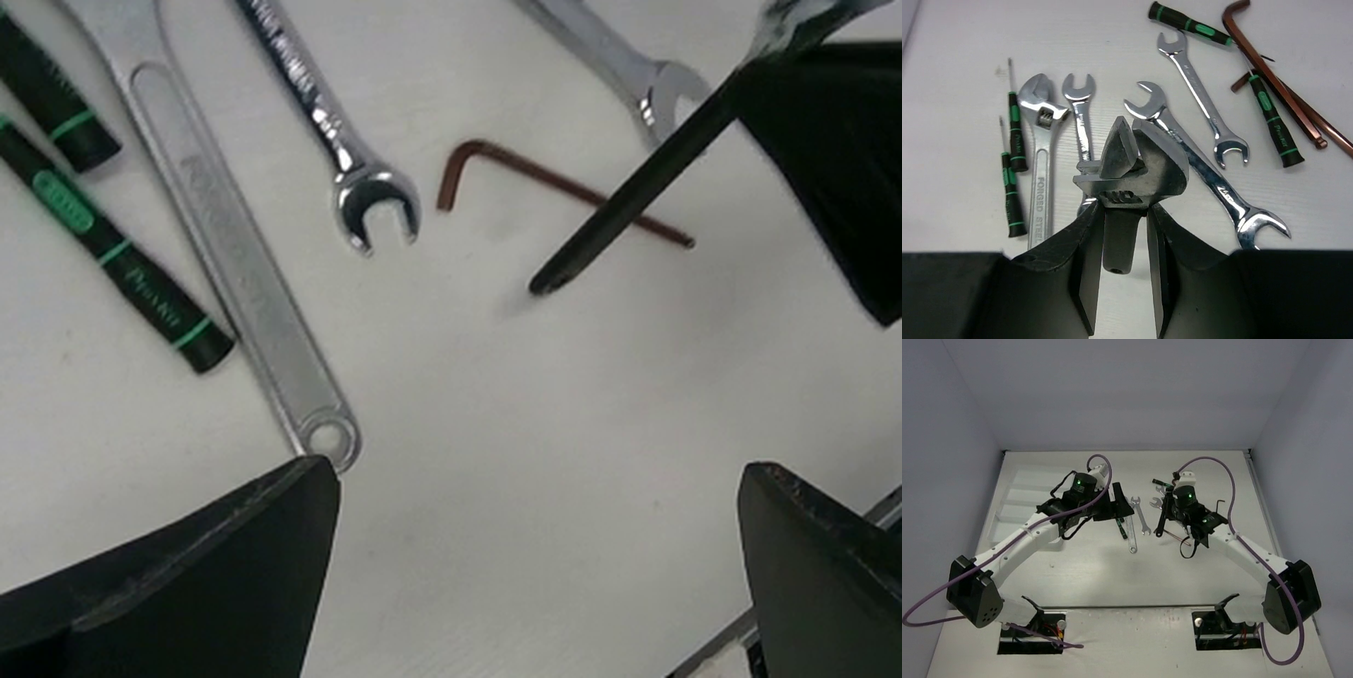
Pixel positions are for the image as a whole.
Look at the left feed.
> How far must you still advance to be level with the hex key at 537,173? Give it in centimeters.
22.7
